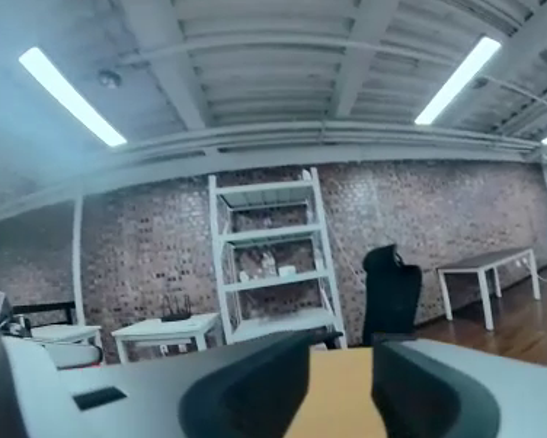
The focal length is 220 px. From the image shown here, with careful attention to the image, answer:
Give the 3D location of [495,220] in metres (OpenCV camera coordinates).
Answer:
(3.571, -0.005, 2.445)

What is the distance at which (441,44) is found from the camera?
1446 mm

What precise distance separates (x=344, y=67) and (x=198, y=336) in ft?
8.73

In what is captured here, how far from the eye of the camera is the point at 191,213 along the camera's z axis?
2.78 m

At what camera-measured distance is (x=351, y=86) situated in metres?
1.87

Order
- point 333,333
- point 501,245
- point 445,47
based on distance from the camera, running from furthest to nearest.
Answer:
point 501,245, point 445,47, point 333,333

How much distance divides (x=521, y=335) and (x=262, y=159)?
138.50 inches

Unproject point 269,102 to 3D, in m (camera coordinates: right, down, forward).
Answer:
(-0.091, -1.362, 2.490)

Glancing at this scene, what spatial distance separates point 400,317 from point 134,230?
3.10 meters

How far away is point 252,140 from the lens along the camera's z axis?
2546 mm

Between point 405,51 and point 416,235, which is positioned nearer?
point 405,51

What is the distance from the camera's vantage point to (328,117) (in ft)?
8.71

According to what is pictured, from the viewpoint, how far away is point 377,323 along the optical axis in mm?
1103

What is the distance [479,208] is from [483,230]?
14.61 inches

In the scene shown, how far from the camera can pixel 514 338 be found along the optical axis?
3.579ft

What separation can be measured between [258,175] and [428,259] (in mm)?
2503

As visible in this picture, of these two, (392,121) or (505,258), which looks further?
(392,121)

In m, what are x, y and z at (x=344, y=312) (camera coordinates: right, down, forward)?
(0.774, 1.087, 2.333)

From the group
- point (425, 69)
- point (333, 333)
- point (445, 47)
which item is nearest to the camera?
point (333, 333)

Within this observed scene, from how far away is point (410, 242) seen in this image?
2467mm

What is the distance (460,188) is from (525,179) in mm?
2184

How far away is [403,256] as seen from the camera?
2431 millimetres

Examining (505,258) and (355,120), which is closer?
(505,258)
